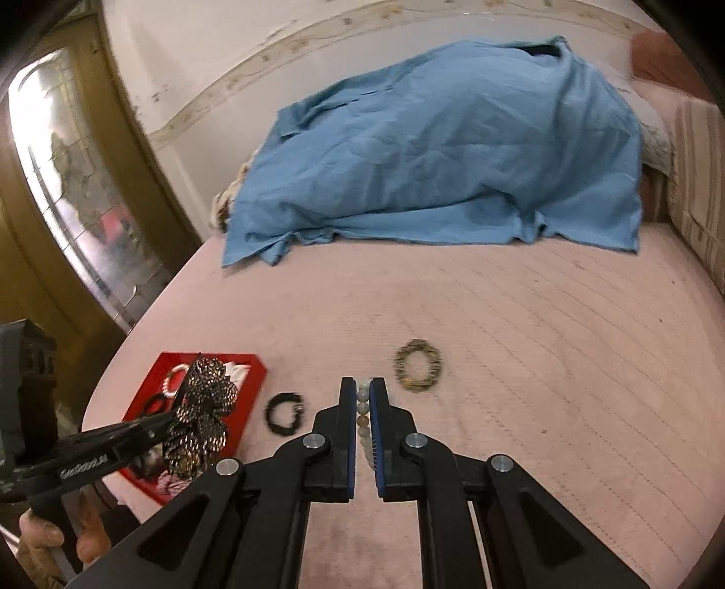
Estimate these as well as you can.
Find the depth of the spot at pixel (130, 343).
Roughly 570 mm from the viewpoint.
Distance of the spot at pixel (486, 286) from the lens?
360 mm.
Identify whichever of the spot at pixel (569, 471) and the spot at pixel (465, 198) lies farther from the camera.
That's the spot at pixel (465, 198).
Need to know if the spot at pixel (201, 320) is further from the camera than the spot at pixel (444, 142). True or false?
true
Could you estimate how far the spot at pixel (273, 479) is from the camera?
Around 61 mm.
